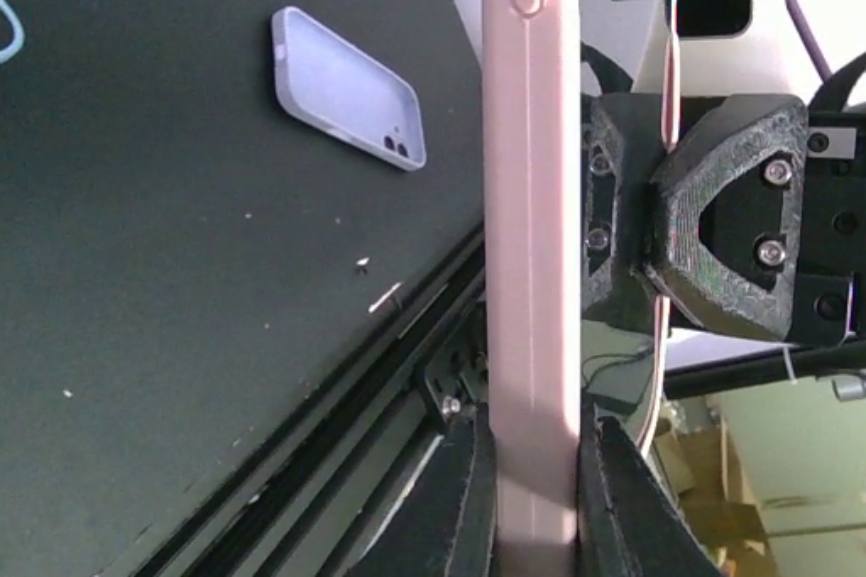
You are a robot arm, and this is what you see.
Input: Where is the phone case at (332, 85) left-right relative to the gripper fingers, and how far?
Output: left by 14.2 centimetres
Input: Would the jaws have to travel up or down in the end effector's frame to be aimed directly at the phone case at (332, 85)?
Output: down
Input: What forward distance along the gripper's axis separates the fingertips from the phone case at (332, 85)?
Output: 37.3 centimetres
